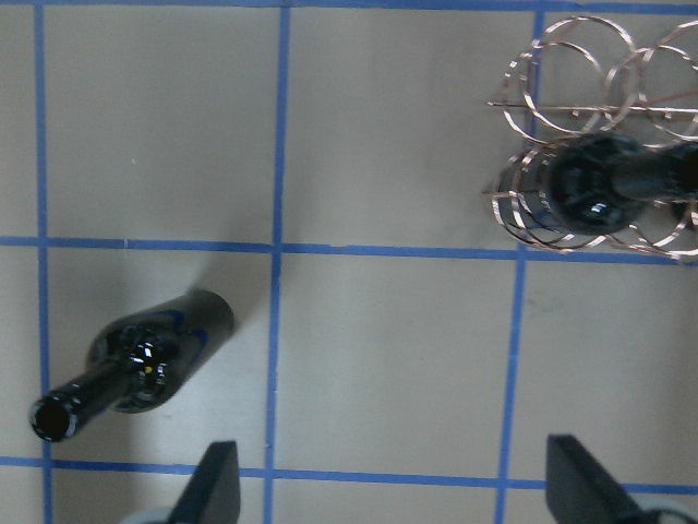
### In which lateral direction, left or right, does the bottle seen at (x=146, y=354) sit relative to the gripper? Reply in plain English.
Left, as far as I can tell.

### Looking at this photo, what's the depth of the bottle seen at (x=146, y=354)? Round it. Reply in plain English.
35 cm.

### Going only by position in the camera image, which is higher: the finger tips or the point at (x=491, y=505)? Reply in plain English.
The finger tips are higher in the camera image.

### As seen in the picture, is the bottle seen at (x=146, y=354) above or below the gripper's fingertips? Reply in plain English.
The bottle seen at (x=146, y=354) appears above the gripper's fingertips in the picture.

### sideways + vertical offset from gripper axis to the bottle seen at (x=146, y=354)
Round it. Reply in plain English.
It's 15 cm left and 2 cm down.

